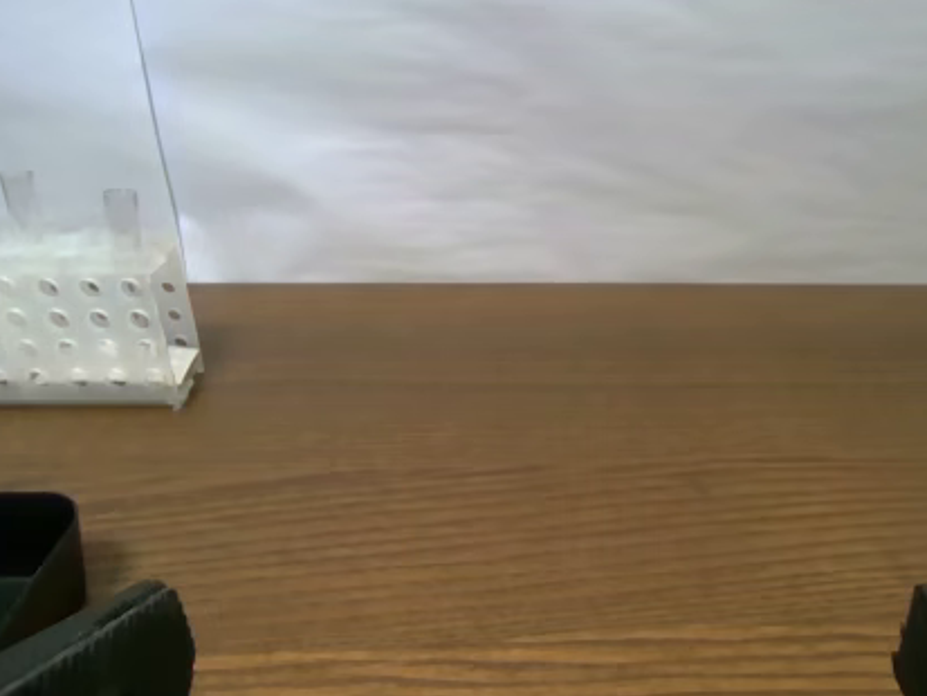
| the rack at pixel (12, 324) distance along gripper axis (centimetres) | 27.9 |
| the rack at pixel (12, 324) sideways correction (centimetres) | 32.0 to the left |
